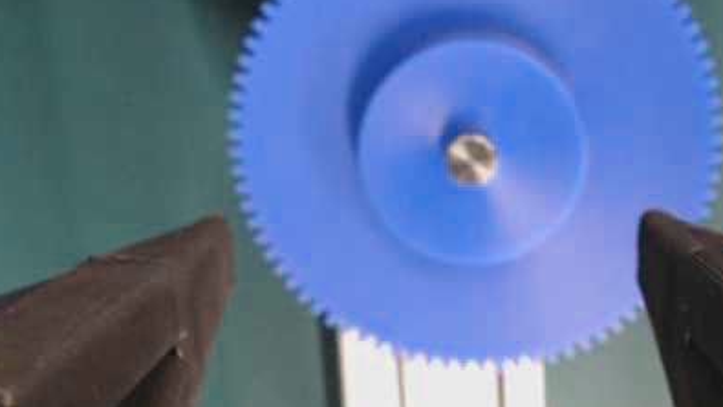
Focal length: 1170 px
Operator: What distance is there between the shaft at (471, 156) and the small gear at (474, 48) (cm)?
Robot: 2.6 centimeters.
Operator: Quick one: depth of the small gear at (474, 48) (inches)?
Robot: 11.0 inches.
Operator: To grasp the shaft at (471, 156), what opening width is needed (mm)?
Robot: 12 millimeters.
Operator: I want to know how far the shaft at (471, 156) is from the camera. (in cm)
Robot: 28.1 centimeters.
